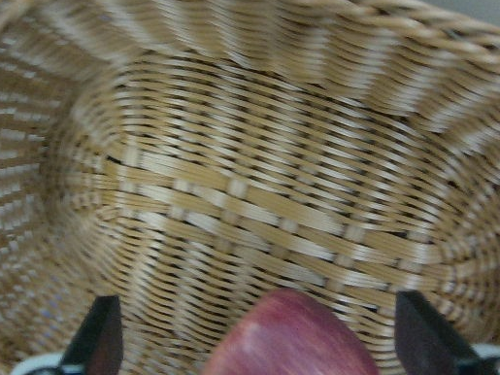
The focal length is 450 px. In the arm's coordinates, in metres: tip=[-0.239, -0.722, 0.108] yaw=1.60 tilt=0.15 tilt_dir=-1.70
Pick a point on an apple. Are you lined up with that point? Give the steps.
Apple: pixel (289, 340)
Where the gripper would land: (267, 232)
Gap right in the image ~ 0.011 m
Gap up in the image ~ -0.036 m
Image right, in the arm's axes = (cos(yaw), sin(yaw)) = (cos(1.60), sin(1.60)) = (-0.029, 1.000)
Image up, in the arm's axes = (-sin(yaw), cos(yaw)) = (-1.000, -0.029)
Move = gap right * image right + gap up * image up = 0.011 * (-0.029, 1.000) + (-0.036) * (-1.000, -0.029) = (0.036, 0.012) m
Target = tip + move = (-0.239, -0.722) + (0.036, 0.012) = (-0.203, -0.710) m
Length of the move = sqrt(0.036**2 + 0.012**2) = 0.038 m
Lined up (within 0.02 m)? 0.038 >= 0.02, so no
